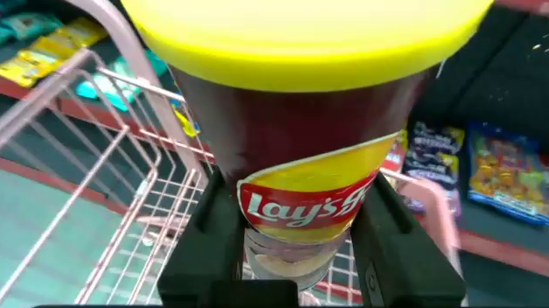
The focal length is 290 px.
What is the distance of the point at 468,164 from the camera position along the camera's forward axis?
23.46 inches

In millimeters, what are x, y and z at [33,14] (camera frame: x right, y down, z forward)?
(-611, -354, 719)

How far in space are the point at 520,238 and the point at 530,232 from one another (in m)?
0.027

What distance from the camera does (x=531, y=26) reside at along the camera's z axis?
500 millimetres

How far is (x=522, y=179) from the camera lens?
1.857 ft

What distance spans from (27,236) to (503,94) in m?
1.341

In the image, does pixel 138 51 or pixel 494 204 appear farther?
pixel 494 204

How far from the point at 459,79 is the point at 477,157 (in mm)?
168

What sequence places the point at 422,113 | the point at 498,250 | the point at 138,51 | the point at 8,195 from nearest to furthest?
the point at 138,51 → the point at 498,250 → the point at 422,113 → the point at 8,195

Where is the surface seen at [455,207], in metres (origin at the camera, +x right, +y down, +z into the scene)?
(0.340, 0.101, 0.534)

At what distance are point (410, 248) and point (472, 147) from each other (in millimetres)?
659

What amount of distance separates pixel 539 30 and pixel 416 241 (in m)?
0.647

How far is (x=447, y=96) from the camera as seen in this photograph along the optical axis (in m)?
0.641

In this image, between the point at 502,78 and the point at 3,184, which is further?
the point at 3,184

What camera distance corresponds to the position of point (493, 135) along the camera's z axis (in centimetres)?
63.6

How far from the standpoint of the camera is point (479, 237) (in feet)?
1.689

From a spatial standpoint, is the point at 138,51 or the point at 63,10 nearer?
the point at 138,51

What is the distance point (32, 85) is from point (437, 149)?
2.925ft

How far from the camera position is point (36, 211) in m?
0.921

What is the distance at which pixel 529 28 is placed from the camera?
50.4 cm

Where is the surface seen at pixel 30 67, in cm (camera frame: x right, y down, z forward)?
(-54.9, -19.4, 63.4)

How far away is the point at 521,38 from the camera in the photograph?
20.38 inches

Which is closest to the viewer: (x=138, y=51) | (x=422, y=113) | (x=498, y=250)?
(x=138, y=51)
